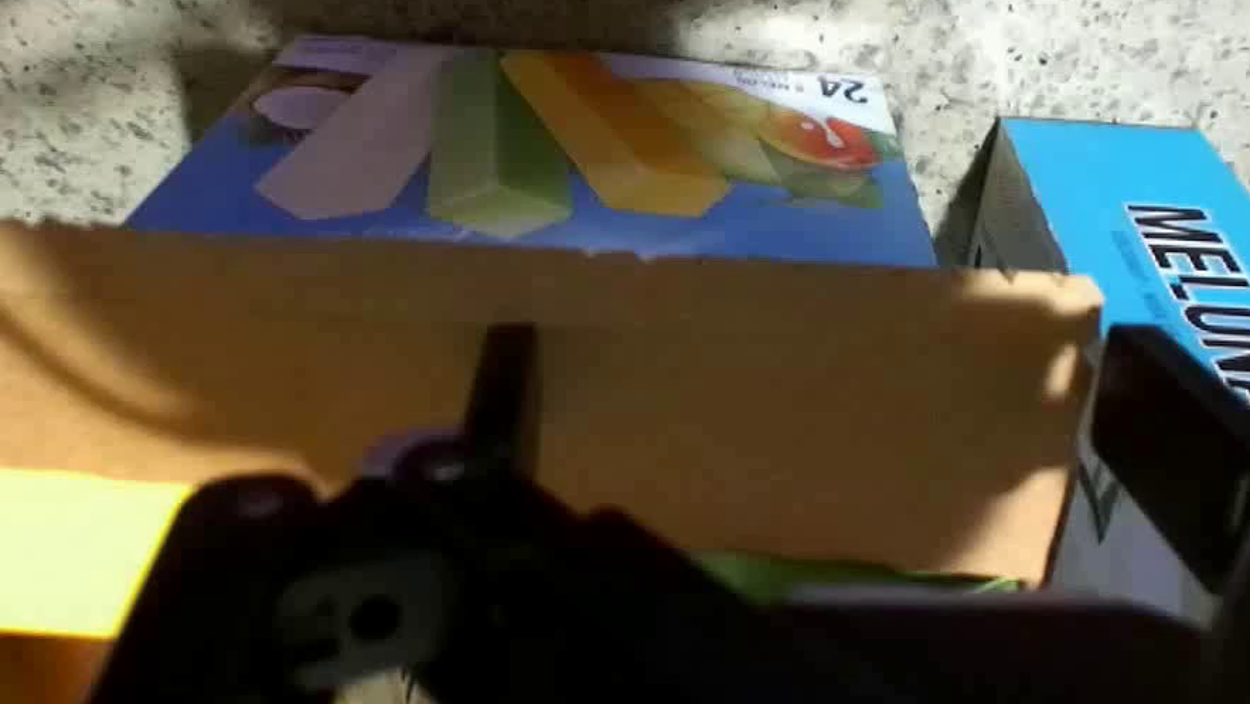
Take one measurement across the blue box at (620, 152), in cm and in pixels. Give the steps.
Real size ~ 20.6 cm
Endpoints: (209, 131), (906, 168)
Apparent size = sqrt((906 - 209)**2 + (168 - 131)**2) = 698 px
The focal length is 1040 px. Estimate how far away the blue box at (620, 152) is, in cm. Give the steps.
Depth = focal length * real size / apparent size = 1040 * 20.6 / 698 = 30.7 cm
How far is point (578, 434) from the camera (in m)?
0.168
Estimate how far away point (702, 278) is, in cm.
15.1
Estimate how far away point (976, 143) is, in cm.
36.8
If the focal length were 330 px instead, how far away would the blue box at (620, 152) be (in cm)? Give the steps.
Depth = focal length * real size / apparent size = 330 * 20.6 / 698 = 9.7 cm
